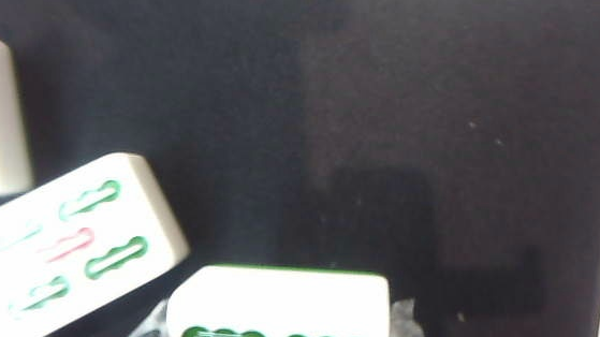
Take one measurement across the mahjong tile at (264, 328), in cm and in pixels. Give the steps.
True size ~ 4.1 cm
Endpoints: (166, 328), (389, 328)
Apparent size = 389 - 166 = 223 px
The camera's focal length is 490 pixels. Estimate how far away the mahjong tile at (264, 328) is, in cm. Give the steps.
Depth = focal length * true size / apparent size = 490 * 4.1 / 223 = 9.0 cm
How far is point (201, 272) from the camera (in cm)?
10.2
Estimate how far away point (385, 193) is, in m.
0.152
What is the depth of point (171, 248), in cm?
12.7
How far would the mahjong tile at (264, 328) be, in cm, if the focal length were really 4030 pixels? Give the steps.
Depth = focal length * true size / apparent size = 4030 * 4.1 / 223 = 74.1 cm
